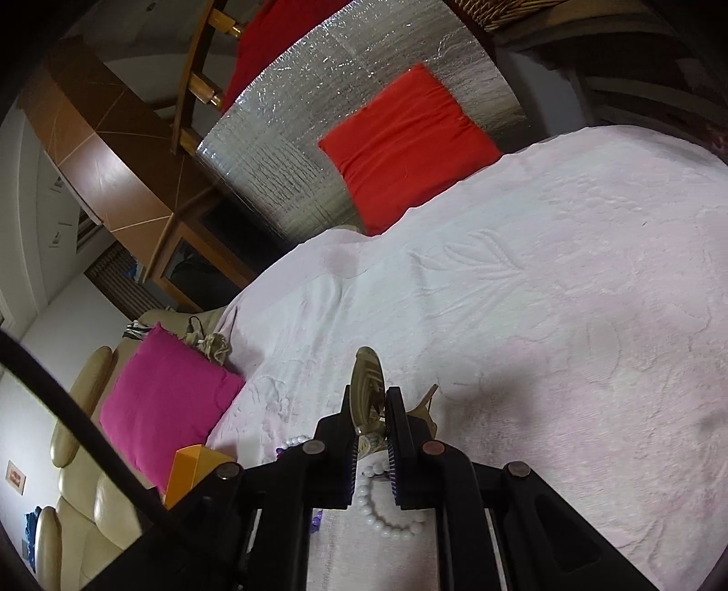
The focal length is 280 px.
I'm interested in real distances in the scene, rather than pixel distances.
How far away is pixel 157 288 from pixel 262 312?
170.49 inches

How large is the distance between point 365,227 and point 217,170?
641 mm

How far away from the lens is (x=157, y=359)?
0.568 metres

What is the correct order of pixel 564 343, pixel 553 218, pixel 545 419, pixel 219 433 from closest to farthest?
pixel 545 419
pixel 564 343
pixel 553 218
pixel 219 433

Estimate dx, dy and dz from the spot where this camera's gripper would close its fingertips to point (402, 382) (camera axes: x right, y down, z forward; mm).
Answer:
(31, 22, 128)

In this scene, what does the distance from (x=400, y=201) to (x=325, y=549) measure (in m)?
0.670

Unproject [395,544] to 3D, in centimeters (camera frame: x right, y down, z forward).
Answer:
(2.0, 16.8, 15.9)

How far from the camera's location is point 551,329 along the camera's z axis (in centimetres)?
18.6

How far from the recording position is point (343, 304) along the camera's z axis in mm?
470

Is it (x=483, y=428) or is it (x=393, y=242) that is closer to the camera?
(x=483, y=428)

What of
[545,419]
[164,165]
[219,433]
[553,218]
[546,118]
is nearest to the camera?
[545,419]

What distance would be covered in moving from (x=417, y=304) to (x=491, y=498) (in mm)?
277

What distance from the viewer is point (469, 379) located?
212 millimetres

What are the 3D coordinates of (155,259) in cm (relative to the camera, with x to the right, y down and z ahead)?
(-82.9, -23.8, 84.3)

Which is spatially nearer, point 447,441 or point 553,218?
point 447,441

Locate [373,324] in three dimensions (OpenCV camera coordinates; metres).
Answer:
(0.007, 0.005, 0.368)

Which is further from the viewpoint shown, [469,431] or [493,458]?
[469,431]

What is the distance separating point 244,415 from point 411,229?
0.464m

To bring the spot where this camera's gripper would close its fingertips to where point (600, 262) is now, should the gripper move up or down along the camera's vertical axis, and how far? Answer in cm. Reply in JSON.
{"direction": "up", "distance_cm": 8.8}

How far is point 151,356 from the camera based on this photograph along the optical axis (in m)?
0.569

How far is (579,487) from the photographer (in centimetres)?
10.7

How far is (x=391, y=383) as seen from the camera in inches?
10.45

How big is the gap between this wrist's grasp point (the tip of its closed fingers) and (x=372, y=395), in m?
0.020

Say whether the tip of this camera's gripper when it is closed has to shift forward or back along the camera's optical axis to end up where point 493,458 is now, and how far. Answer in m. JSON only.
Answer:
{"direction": "forward", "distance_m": 0.031}

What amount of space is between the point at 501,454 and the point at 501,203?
1.099ft

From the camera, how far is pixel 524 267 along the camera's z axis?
0.243 meters

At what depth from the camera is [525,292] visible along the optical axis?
0.224 metres
